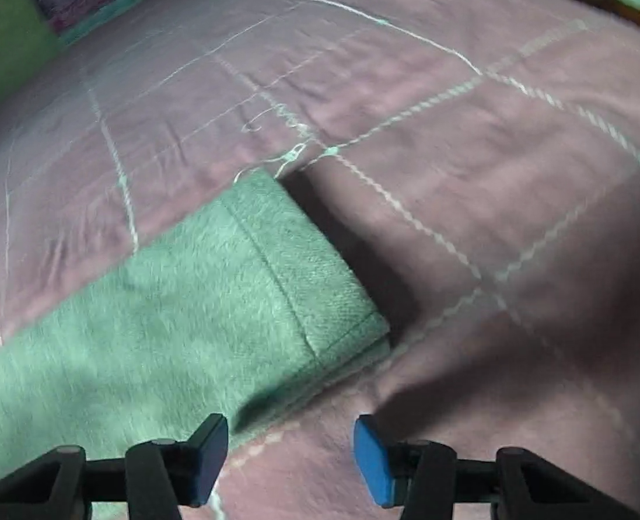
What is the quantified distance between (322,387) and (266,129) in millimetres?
204

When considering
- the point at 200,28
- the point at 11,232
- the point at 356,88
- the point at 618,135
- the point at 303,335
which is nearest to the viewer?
the point at 303,335

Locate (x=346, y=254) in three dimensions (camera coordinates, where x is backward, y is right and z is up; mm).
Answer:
(-203, 12, 3)

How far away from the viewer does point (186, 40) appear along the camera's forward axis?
20.63 inches

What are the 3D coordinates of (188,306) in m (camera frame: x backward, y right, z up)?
(-0.201, -0.062, -0.021)

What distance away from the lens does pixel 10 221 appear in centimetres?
38.6

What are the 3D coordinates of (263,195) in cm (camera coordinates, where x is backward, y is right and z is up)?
(-22.0, -2.8, 3.3)

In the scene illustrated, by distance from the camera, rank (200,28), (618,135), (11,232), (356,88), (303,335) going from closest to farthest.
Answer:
(303,335), (618,135), (356,88), (11,232), (200,28)

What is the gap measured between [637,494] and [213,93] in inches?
16.13

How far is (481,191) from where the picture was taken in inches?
8.08

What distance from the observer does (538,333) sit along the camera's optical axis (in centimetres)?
15.0

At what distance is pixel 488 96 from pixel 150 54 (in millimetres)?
488

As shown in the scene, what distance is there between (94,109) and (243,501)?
0.511m

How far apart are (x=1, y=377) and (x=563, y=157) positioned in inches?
14.37

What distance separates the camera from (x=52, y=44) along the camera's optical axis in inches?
51.71

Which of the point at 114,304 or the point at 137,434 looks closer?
the point at 137,434

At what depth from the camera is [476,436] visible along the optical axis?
0.438ft

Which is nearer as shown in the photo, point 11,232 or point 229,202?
point 229,202

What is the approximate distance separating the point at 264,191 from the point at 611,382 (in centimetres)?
18.0

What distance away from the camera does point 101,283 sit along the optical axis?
0.232 meters

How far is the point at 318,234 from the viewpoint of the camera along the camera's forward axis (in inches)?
7.64

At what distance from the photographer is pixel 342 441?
0.484 feet

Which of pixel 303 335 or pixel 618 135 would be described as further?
pixel 618 135
